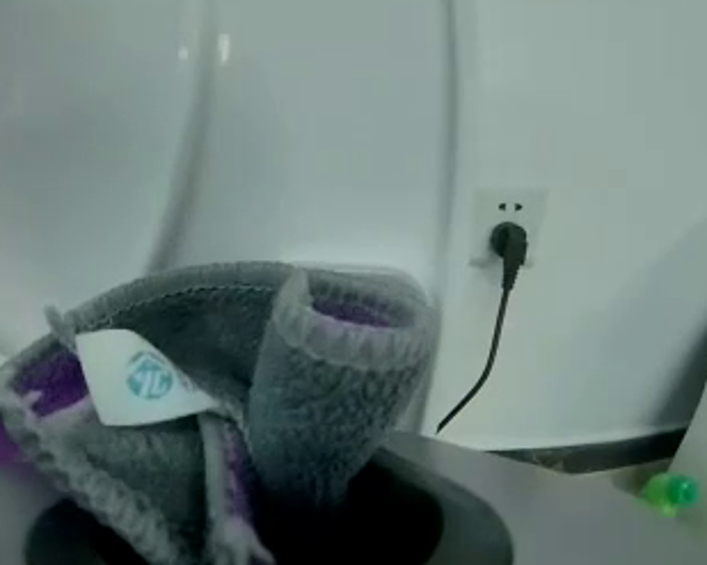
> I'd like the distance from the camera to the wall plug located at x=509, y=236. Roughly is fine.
0.33 metres
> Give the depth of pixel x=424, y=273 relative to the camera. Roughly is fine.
0.35 metres
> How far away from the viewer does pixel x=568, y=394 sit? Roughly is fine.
0.45 metres
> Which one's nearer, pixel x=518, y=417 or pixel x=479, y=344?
pixel x=479, y=344
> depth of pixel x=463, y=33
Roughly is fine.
0.26 metres
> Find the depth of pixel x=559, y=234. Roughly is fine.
0.34 metres
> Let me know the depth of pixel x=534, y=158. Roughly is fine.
0.31 metres
